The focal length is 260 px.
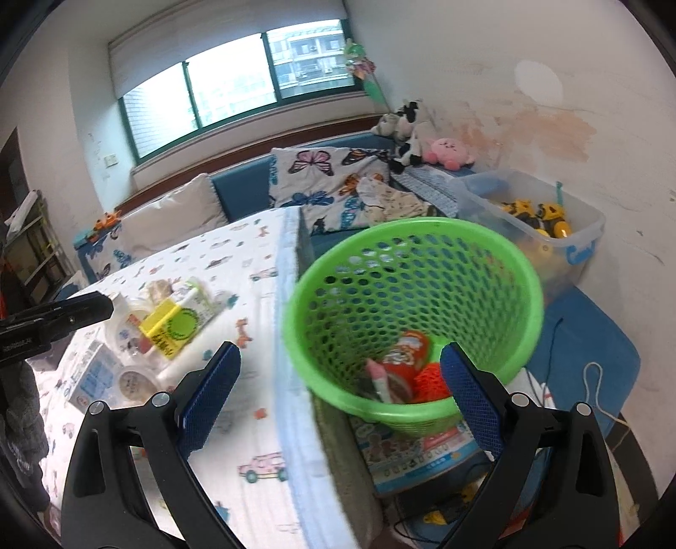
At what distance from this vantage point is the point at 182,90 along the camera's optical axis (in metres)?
1.433

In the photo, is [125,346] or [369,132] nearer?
[125,346]

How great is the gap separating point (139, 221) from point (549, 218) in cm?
170.0

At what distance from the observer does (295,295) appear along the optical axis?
0.294 metres

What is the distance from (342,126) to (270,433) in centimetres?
162.2

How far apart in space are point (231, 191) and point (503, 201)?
1.230 meters

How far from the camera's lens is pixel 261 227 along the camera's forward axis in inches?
21.64

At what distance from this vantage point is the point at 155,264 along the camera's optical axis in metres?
0.542

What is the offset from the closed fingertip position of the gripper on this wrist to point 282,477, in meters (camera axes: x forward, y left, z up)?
(0.024, 0.046, -0.123)

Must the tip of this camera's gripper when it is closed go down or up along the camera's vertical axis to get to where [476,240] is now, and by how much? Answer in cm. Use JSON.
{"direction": "up", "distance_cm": 7.7}

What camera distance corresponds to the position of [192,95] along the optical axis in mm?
1472

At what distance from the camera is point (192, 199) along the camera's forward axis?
3.581 ft

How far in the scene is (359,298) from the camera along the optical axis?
382mm

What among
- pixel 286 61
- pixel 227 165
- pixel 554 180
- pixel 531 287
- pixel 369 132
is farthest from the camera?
pixel 286 61

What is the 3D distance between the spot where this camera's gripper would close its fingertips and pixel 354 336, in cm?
26.8

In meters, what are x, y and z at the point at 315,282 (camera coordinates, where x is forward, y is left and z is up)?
(0.318, 0.030, -0.012)

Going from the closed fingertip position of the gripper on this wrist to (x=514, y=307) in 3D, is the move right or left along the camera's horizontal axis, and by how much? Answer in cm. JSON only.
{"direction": "right", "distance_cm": 18.6}

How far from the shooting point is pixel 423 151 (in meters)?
1.050

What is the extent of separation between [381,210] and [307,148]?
491mm

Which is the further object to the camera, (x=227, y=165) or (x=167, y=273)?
(x=227, y=165)

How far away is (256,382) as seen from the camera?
236 millimetres

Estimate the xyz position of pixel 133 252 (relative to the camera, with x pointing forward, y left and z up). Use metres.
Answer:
(1.078, 1.114, 0.111)

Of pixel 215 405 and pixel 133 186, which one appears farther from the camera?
pixel 133 186

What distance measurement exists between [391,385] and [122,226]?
1.505 meters

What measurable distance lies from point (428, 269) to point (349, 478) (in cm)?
29.7

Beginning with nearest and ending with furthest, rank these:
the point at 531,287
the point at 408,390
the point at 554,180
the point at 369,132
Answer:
the point at 531,287
the point at 408,390
the point at 554,180
the point at 369,132

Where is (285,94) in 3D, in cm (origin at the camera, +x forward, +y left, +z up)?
(167.3, 42.6, 140.8)
